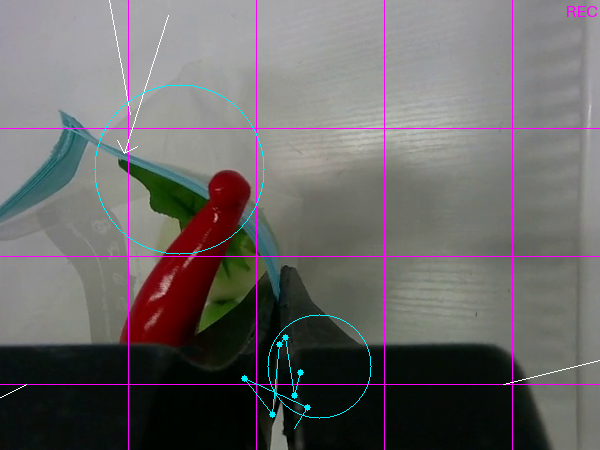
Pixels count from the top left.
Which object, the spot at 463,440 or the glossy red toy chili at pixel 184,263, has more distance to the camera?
Of the spot at 463,440 and the glossy red toy chili at pixel 184,263, the one with the larger depth is the glossy red toy chili at pixel 184,263.
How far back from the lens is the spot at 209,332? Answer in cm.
The estimated depth of the spot at 209,332 from the camera is 8.7 centimeters.
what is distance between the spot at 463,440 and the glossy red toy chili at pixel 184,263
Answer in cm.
The actual distance between the spot at 463,440 and the glossy red toy chili at pixel 184,263 is close to 10.6 centimeters.
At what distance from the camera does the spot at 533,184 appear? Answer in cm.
The camera is separated from the spot at 533,184 by 18.2 centimeters.
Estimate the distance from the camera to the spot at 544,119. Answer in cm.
The camera depth at the spot at 544,119 is 17.5 centimeters.
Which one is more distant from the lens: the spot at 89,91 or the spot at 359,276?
Of the spot at 89,91 and the spot at 359,276, the more remote from the camera is the spot at 89,91.
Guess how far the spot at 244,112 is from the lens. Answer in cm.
The z-distance from the camera to the spot at 244,112 is 25.7 centimeters.
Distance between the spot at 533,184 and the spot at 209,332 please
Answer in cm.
In the real scene, the spot at 533,184 and the spot at 209,332 are separated by 16.5 centimeters, point to point.
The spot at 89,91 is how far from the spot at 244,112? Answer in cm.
Taking depth into account, the spot at 244,112 and the spot at 89,91 are 17.0 centimeters apart.
